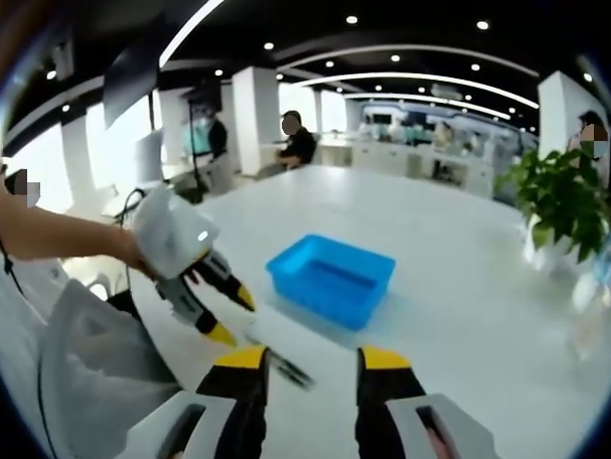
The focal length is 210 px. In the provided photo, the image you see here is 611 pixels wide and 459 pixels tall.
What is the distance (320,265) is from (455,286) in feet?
0.865

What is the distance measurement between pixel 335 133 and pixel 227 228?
17.369 feet

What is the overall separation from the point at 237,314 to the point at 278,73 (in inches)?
186.44

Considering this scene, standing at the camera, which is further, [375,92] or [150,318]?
[375,92]

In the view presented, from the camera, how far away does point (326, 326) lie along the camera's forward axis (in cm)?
27.6

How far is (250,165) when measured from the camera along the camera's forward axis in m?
4.236

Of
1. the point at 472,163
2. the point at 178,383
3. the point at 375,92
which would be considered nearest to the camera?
the point at 178,383

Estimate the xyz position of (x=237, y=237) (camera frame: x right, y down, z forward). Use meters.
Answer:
(-0.175, 0.018, 0.527)

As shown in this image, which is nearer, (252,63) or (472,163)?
(472,163)

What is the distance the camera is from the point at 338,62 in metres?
3.524

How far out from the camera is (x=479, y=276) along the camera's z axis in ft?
1.064

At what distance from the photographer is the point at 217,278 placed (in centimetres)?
25.2

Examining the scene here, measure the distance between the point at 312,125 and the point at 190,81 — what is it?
11.089 feet

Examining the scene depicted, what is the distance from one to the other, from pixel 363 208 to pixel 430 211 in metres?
0.227

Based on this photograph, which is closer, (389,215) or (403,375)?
(403,375)

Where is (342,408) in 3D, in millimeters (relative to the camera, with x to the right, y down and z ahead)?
(39, 191, 168)

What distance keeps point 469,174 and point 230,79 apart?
4649 mm

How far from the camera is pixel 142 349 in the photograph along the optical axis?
0.219 meters

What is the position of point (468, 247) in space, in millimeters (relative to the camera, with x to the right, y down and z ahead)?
(405, 38, 418)

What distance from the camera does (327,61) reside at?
3505 mm

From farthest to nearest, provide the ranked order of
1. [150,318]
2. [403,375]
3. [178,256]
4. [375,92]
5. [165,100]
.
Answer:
1. [375,92]
2. [165,100]
3. [150,318]
4. [178,256]
5. [403,375]

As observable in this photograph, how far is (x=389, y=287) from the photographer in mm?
335

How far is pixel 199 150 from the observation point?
1664 millimetres
